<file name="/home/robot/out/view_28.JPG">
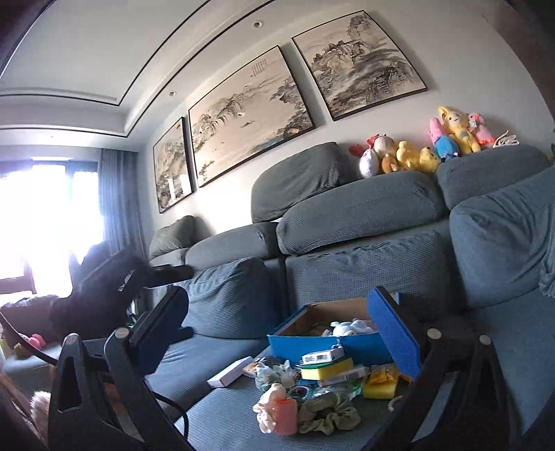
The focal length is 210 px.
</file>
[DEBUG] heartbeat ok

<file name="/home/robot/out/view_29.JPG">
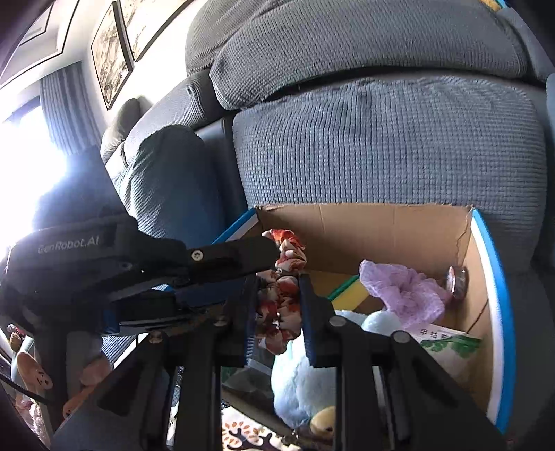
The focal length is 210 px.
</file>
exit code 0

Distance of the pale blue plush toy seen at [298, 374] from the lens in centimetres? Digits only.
10.7
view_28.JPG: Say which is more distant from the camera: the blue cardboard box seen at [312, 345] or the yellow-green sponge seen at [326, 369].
blue cardboard box
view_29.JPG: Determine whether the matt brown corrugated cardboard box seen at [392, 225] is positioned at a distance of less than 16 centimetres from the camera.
no
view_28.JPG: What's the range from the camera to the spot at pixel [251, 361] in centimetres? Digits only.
53.8
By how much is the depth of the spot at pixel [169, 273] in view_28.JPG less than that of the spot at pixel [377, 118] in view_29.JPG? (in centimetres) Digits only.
4.5
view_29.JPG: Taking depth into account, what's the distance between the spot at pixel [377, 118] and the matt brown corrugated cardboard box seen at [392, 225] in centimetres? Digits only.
13.3
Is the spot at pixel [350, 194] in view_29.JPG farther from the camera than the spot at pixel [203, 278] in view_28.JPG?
no
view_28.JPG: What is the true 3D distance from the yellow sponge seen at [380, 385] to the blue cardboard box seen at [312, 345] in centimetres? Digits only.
18.7
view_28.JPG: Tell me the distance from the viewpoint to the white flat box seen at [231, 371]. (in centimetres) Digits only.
47.5
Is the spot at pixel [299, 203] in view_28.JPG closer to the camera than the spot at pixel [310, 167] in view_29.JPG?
no
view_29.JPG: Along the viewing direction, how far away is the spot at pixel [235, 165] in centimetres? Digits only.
51.7
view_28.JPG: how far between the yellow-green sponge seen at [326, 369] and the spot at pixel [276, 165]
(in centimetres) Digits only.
94.8
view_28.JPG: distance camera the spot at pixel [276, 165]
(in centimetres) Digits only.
107.0
